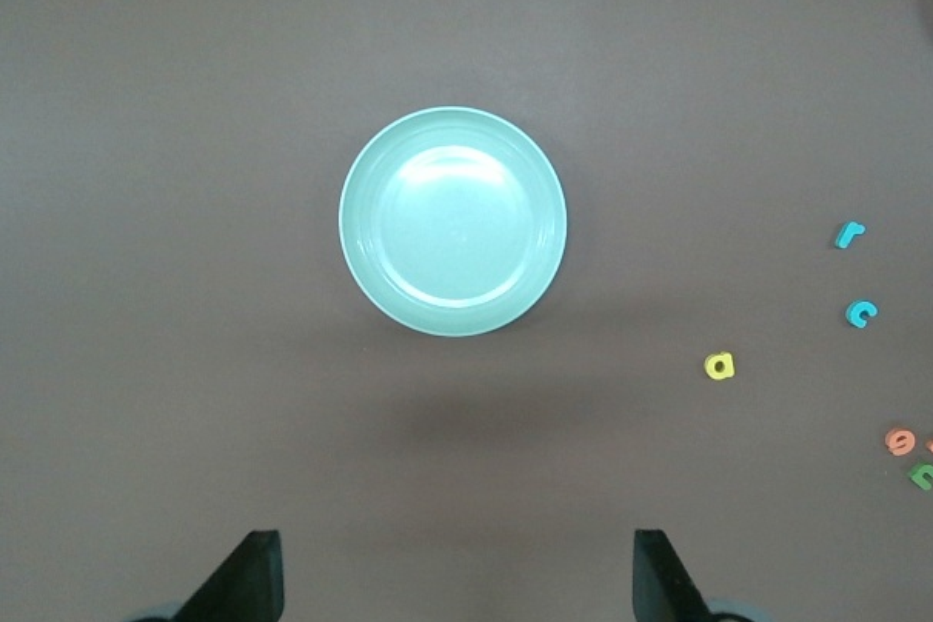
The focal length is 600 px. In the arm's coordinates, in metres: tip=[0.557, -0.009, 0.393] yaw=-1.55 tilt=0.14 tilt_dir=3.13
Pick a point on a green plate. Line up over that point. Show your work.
Green plate: pixel (453, 222)
Going straight down, the gripper lands at: (488, 288)
Gap right in the picture ≈ -0.031 m
Gap up in the picture ≈ 0.061 m
Picture right, in the arm's axes = (cos(yaw), sin(yaw)) = (cos(-1.55), sin(-1.55)) = (0.021, -1.000)
Picture up, in the arm's axes = (-sin(yaw), cos(yaw)) = (1.000, 0.021)
Move = gap right × picture right + gap up × picture up = -0.031 × (0.021, -1.000) + 0.061 × (1.000, 0.021) = (0.060, 0.032) m
New position = tip + move = (0.557, -0.009) + (0.060, 0.032) = (0.617, 0.023) m
Distance to move = √(0.060² + 0.032²) = 0.068 m
Lined up already (within 0.02 m)? 0.068 ≥ 0.02, so no
